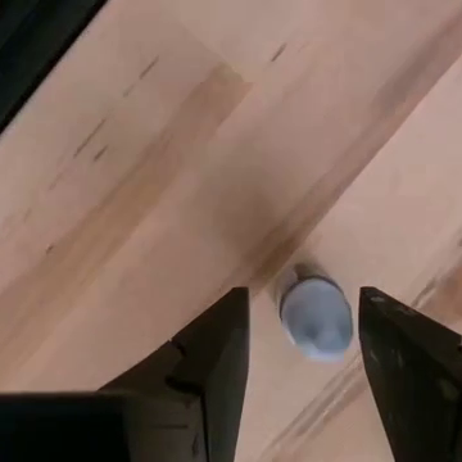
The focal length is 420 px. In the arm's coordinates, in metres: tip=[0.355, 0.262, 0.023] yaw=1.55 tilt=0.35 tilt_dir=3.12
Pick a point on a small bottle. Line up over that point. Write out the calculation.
Small bottle: at (315, 308)
Where the gripper would land: (303, 296)
Error right in the picture ≈ 0.003 m
Error up in the picture ≈ -0.003 m
Picture right, in the arm's axes = (cos(yaw), sin(yaw)) = (cos(1.55), sin(1.55)) = (0.021, 1.000)
Picture up, in the arm's axes = (-sin(yaw), cos(yaw)) = (-1.000, 0.021)
Move = error right * picture right + error up * picture up = 0.003 * (0.021, 1.000) + (-0.003) * (-1.000, 0.021) = (0.003, 0.003) m
New position = tip + move = (0.355, 0.262) + (0.003, 0.003) = (0.358, 0.265) m
Distance to move = sqrt(0.003^2 + 0.003^2) = 0.004 m
Lined up before moving (within 0.02 m)? 0.004 < 0.02, so yes
